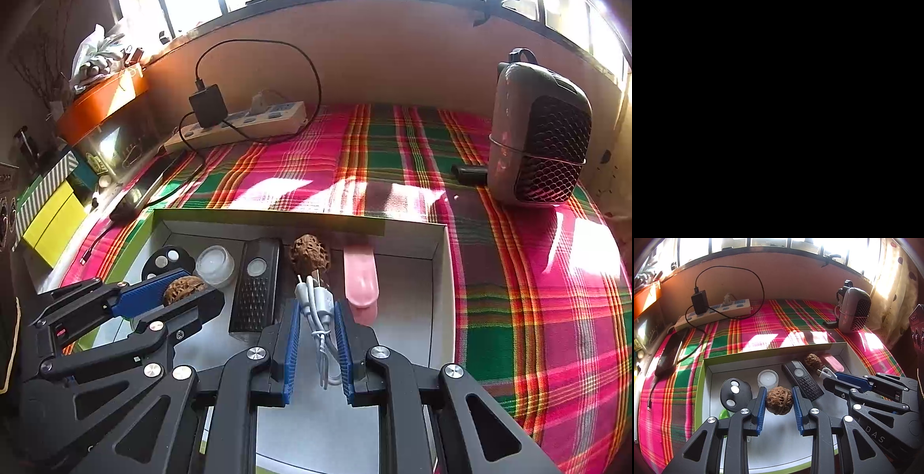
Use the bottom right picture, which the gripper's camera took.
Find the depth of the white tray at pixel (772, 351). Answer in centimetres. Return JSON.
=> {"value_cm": 15.3}
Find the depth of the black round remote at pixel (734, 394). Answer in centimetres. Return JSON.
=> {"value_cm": 11.9}
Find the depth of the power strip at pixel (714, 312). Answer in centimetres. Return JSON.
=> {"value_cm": 25.1}
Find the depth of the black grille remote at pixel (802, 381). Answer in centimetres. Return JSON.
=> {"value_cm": 13.5}
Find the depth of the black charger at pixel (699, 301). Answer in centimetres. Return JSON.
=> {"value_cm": 22.2}
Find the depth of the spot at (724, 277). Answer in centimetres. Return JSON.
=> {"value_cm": 27.1}
